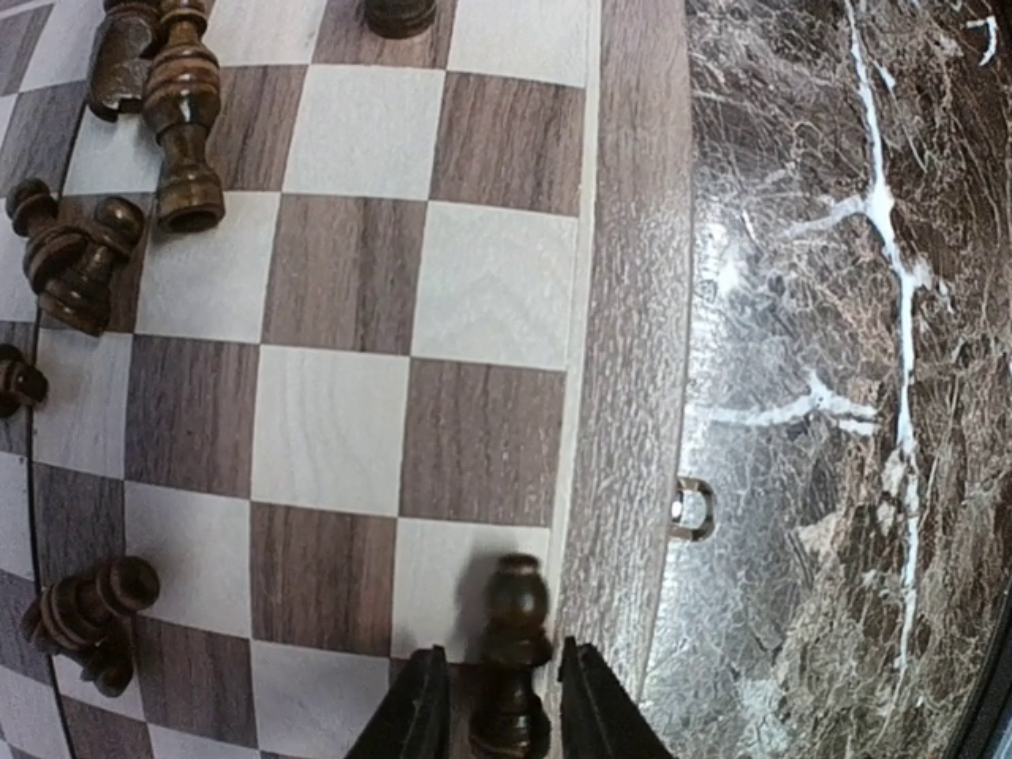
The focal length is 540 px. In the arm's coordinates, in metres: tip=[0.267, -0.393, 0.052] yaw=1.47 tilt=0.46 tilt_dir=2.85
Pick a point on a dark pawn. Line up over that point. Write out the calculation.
Dark pawn: at (511, 726)
Spot straight below the gripper: (505, 669)
Offset right in the image ≈ 0.001 m
Offset up in the image ≈ -0.012 m
Image right, in the arm's axes = (cos(yaw), sin(yaw)) = (cos(1.47), sin(1.47)) = (0.101, 0.995)
Image up, in the arm's axes = (-sin(yaw), cos(yaw)) = (-0.995, 0.101)
Move = offset right * image right + offset up * image up = 0.001 * (0.101, 0.995) + (-0.012) * (-0.995, 0.101) = (0.012, 0.000) m
Target = tip + move = (0.267, -0.393) + (0.012, 0.000) = (0.279, -0.393) m
Length of the move = sqrt(0.012^2 + 0.000^2) = 0.012 m
Lined up before moving (within 0.02 m)? 0.012 < 0.02, so yes
